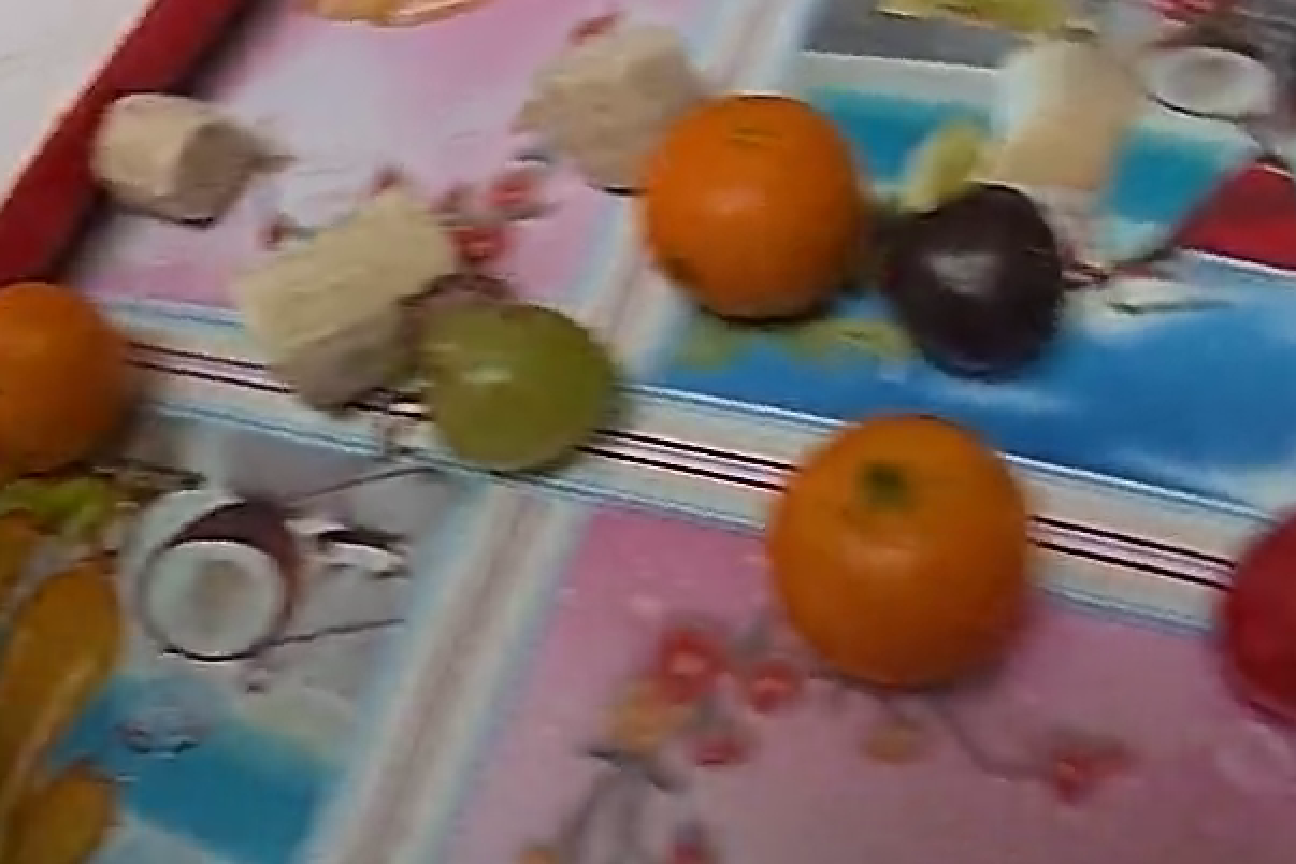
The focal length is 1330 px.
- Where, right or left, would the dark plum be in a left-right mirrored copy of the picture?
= left
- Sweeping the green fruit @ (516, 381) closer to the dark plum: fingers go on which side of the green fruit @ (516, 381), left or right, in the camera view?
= left
